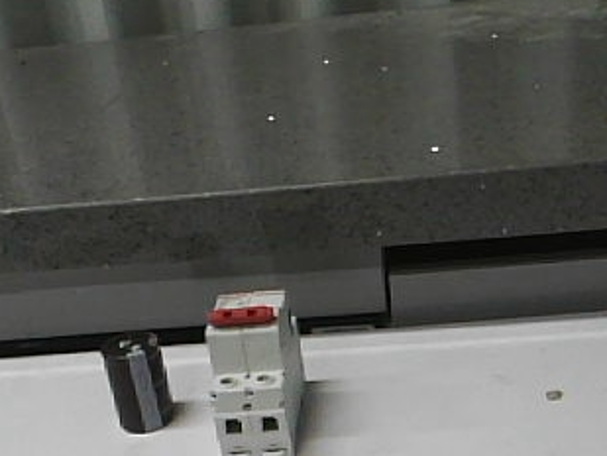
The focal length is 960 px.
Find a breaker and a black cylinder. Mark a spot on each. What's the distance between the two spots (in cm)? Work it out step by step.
Breaker: at (252, 331), depth: about 45.1 cm
Black cylinder: at (134, 356), depth: about 48.5 cm
Offset across the image: about 6.3 cm
Depth offset = 48.5 - 45.1 = 3.4 cm
Total distance = sqrt(offset across the image^2 + depth offset^2) = sqrt(6.3^2 + 3.4^2) = 7.2 cm
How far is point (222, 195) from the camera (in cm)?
53.8
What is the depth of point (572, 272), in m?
0.562
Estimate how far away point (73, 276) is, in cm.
58.5
